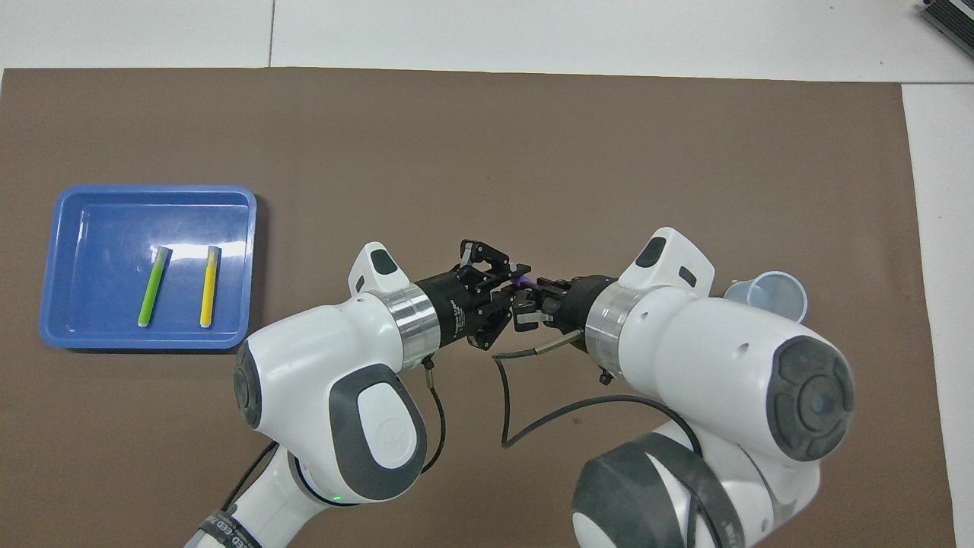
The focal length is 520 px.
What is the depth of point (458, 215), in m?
0.895
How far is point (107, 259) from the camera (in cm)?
87.8
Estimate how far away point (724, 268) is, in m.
0.889
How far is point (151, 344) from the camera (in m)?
0.833
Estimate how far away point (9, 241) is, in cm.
88.7
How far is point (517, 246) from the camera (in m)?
0.891
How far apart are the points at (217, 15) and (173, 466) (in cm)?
78.2
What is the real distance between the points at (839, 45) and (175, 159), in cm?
119.8
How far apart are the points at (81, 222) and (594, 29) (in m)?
0.958
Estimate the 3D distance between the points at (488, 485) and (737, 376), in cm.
61.3
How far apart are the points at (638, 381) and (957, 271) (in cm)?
85.5
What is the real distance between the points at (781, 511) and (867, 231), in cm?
74.6
